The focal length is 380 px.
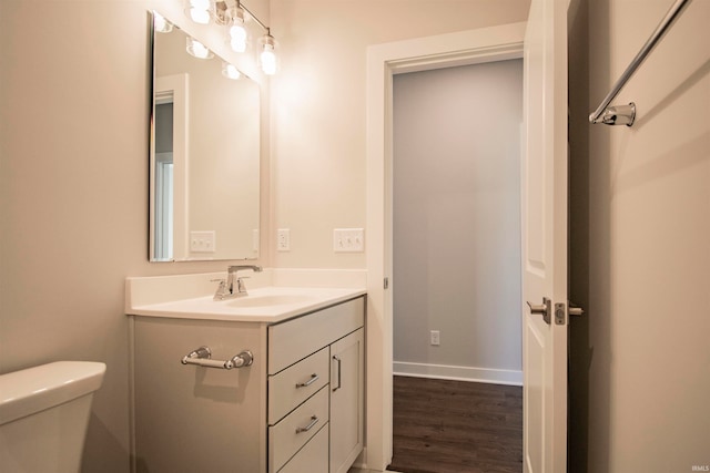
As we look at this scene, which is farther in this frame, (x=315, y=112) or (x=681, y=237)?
(x=315, y=112)

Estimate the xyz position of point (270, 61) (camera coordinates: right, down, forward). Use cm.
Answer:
(-42, -87, 190)

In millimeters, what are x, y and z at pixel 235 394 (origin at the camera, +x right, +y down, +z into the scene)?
(-356, 473, 1137)

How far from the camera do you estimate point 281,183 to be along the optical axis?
2092 mm

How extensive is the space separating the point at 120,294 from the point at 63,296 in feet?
0.59

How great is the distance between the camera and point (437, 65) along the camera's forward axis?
1.93m

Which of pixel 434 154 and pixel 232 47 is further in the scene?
pixel 434 154

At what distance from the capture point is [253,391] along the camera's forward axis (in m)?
1.12

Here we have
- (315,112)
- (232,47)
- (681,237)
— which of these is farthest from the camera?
(315,112)

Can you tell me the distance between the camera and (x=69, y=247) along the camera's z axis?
3.62 feet

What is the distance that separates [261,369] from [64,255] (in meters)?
0.65

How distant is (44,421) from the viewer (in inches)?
32.9

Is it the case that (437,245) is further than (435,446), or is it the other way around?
(437,245)

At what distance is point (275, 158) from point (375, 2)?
0.95 metres

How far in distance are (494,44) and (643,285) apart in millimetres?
1389

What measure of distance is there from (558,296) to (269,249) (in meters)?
1.48

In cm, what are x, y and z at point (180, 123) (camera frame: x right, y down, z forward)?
(-69, -45, 150)

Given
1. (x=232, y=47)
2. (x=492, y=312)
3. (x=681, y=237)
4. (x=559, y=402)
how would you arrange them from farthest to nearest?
(x=492, y=312) → (x=232, y=47) → (x=559, y=402) → (x=681, y=237)

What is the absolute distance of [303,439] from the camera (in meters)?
1.29

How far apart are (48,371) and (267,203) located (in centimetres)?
128

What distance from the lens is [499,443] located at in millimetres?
2115

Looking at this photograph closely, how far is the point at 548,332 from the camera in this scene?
43.3 inches

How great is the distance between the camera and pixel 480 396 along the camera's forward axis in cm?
280
